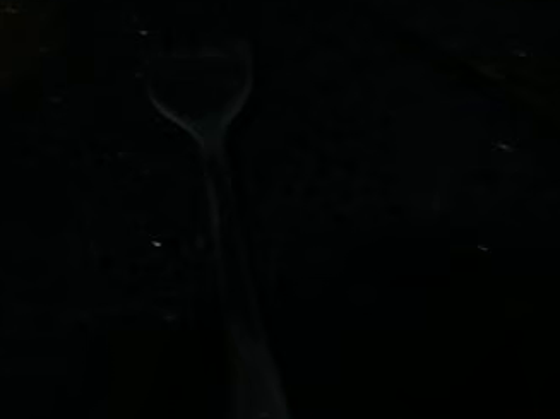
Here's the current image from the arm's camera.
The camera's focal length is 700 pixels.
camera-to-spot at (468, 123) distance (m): 0.151
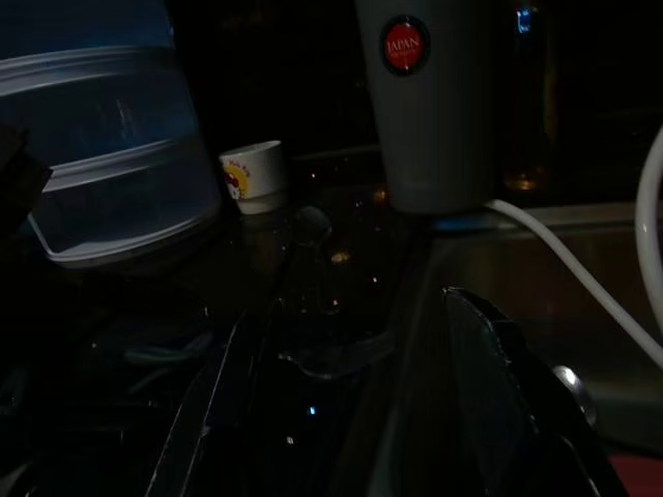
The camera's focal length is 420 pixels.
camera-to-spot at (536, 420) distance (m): 0.067
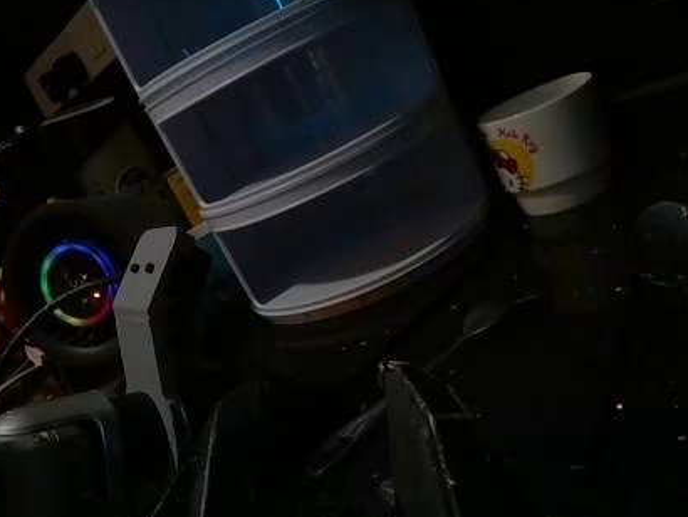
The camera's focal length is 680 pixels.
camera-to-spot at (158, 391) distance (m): 0.324
